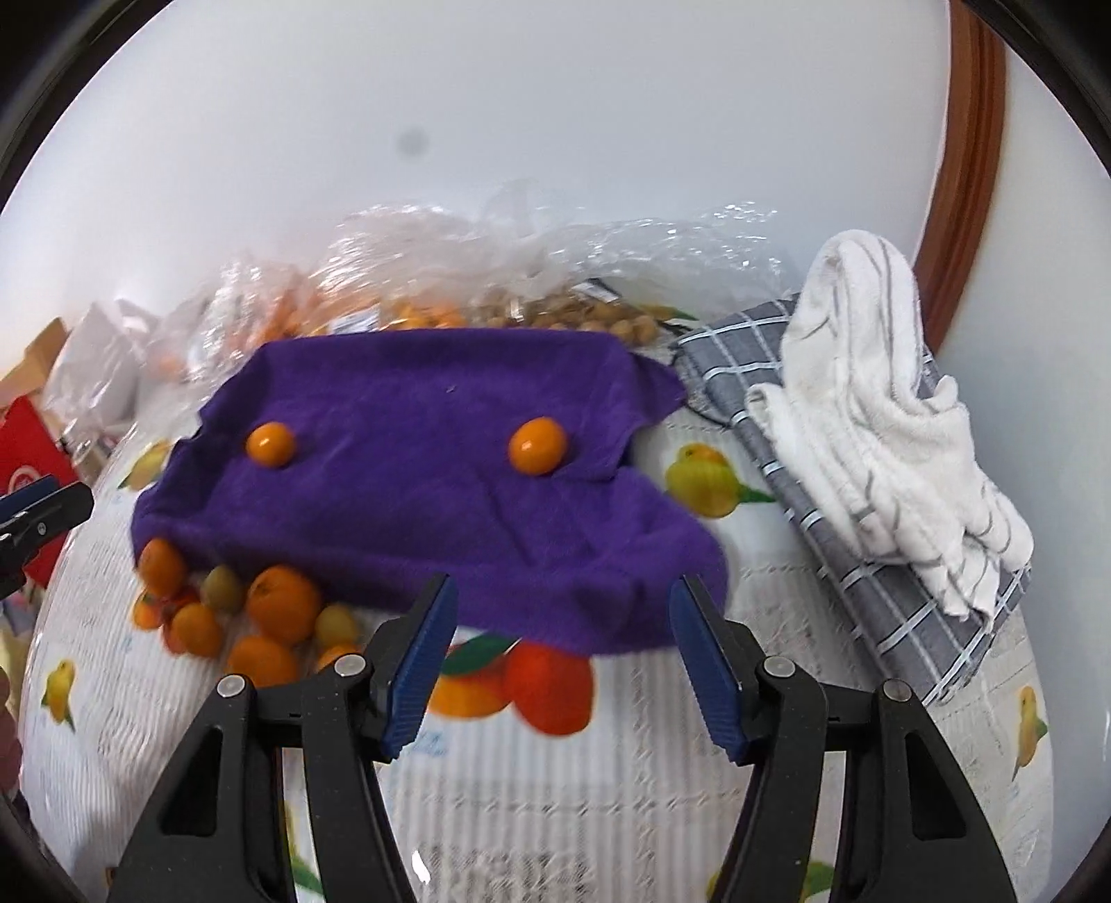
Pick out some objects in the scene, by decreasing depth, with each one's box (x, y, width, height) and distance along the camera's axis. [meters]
1. purple towel: [132, 329, 594, 326]; 0.263 m
2. orange fruit: [508, 417, 60, 59]; 0.248 m
3. orange fruit: [245, 422, 51, 46]; 0.247 m
4. white towel: [747, 231, 286, 390]; 0.188 m
5. orange fruit: [504, 640, 90, 96]; 0.182 m
6. orange fruit: [428, 656, 82, 63]; 0.180 m
7. gray plaid cloth: [676, 300, 353, 404]; 0.176 m
8. orange fruit: [245, 565, 78, 81]; 0.170 m
9. orange fruit: [226, 636, 73, 52]; 0.151 m

